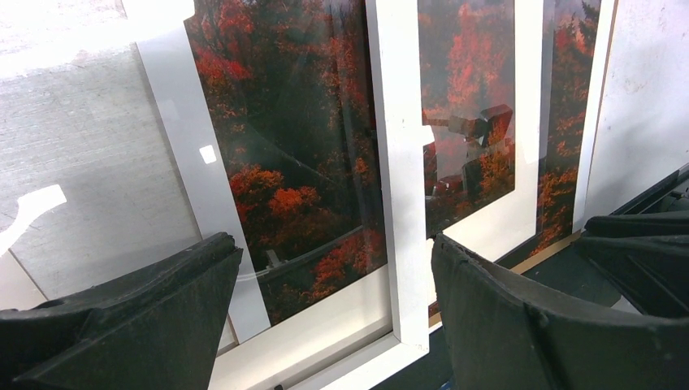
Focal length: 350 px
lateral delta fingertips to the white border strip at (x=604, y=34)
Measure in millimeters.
Looks like 188 mm to the right.
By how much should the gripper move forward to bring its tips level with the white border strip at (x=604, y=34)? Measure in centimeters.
16.6 cm forward.
